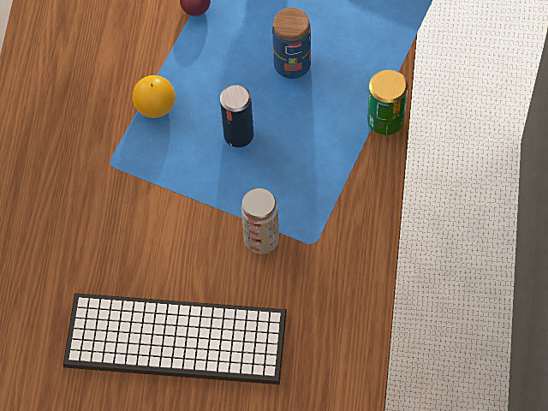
camera depth of the spot at [248, 337]:
2.60 meters.
3D dist the can at [236, 116] to the jar at [291, 43]:
0.17 meters.
estimated depth of the can at [236, 116]:
2.68 meters.
